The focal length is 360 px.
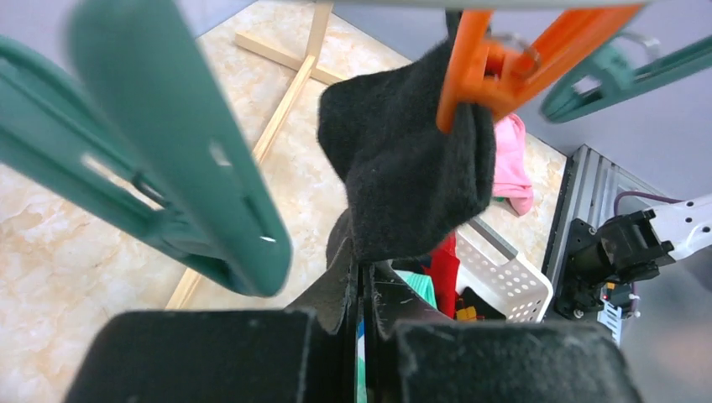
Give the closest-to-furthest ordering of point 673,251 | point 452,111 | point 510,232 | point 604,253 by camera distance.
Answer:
1. point 452,111
2. point 673,251
3. point 604,253
4. point 510,232

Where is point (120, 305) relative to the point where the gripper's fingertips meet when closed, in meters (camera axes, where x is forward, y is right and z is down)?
(0.252, -0.270, 0.096)

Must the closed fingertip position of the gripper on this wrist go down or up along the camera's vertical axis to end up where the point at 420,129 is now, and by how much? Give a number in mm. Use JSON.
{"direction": "up", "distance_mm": 40}

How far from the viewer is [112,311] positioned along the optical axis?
0.40m

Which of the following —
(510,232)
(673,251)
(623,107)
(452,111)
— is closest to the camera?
(452,111)

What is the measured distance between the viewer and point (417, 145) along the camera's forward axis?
0.347ft

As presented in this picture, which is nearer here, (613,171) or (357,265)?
(357,265)

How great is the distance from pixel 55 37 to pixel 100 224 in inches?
9.37

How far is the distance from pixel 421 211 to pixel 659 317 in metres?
0.72

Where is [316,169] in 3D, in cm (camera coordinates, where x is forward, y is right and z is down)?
(56.3, -7.1, -5.0)

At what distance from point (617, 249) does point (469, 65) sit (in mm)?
545

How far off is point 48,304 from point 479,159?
0.48 meters

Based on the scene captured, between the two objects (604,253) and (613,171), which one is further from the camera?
(613,171)

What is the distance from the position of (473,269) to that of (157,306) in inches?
16.51

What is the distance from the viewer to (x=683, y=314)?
24.46 inches

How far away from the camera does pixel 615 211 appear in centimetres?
70.7

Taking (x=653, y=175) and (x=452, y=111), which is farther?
(x=653, y=175)

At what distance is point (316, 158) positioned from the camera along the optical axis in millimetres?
573

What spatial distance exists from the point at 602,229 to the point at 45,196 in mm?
741

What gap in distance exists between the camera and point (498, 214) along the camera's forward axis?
0.62 m

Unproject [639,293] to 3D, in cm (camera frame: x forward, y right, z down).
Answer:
(61.8, 47.9, 15.8)

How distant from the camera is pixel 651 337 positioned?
22.81 inches

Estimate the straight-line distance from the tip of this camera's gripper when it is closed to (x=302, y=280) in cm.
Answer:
34.9

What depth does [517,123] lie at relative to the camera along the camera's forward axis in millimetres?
701

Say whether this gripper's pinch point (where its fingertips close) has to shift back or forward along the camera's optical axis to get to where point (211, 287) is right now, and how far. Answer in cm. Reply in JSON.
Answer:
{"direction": "forward", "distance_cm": 28.7}

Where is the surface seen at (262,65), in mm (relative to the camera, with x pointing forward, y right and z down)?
(637, -175, -239)

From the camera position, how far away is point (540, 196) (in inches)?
26.49
